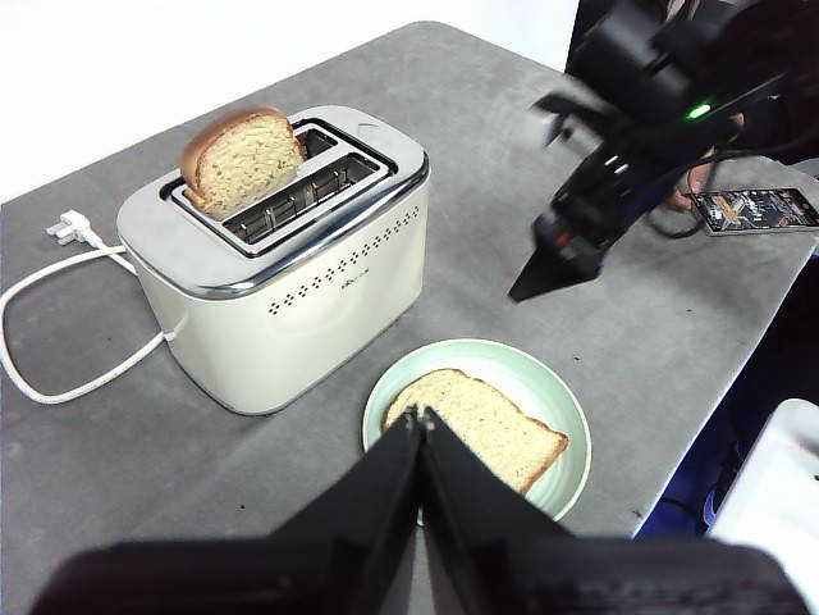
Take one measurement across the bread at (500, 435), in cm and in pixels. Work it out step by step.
Real size ≈ 14.9 cm
Edges: (402, 390), (554, 461)
Size in pixels = √((554 − 402)² + (461 − 390)²) = 168 px
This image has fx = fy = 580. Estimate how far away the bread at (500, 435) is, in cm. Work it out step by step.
Depth = focal length × real size ÷ size in pixels = 580 × 14.9 ÷ 168 = 51.4 cm
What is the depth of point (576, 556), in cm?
5.5
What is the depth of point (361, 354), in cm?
59.2
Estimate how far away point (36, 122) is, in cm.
71.0
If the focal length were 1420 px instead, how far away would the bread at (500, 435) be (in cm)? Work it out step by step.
Depth = focal length × real size ÷ size in pixels = 1420 × 14.9 ÷ 168 = 125.9 cm
